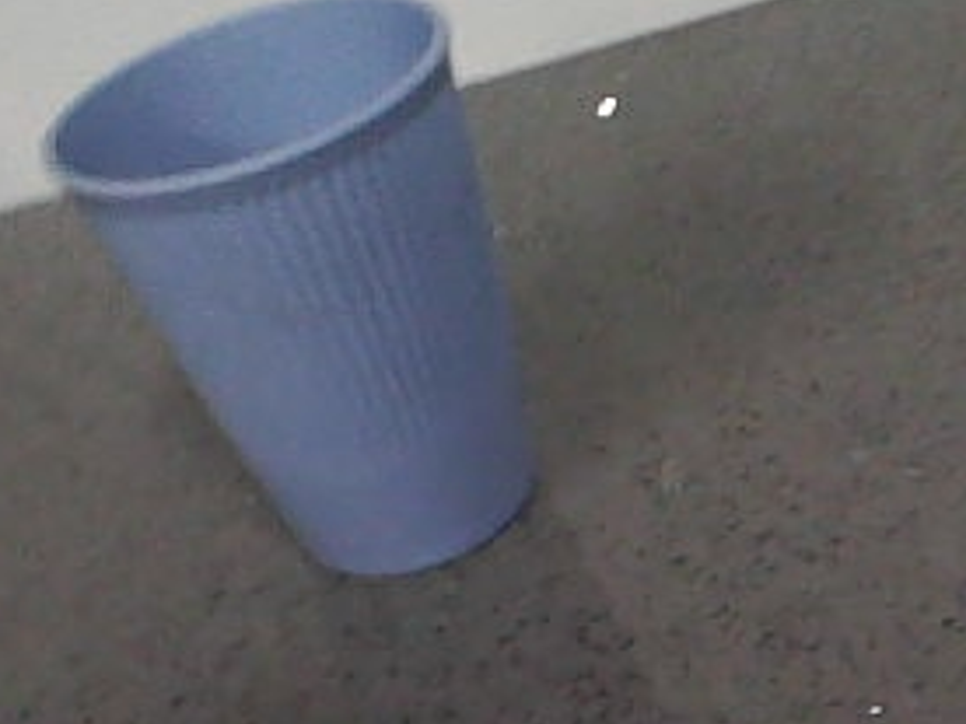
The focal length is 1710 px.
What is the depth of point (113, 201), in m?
0.30
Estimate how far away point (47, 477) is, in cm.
44.2
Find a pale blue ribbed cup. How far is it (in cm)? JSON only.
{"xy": [278, 183], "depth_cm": 29.4}
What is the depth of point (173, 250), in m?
0.30
